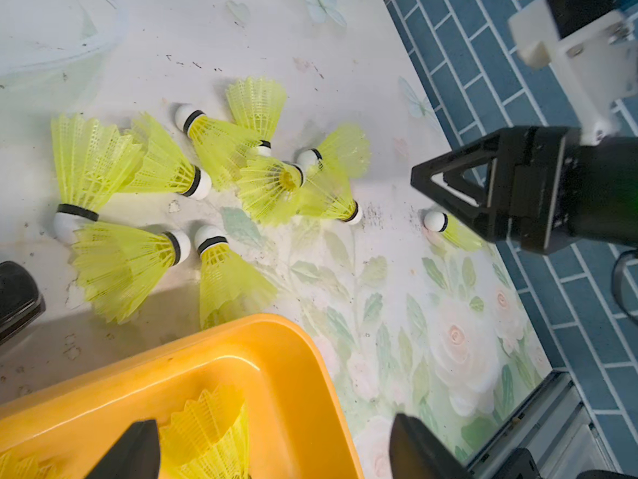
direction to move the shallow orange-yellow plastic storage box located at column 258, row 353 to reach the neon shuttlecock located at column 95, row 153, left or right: left
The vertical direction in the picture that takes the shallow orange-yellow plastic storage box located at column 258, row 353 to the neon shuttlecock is up.
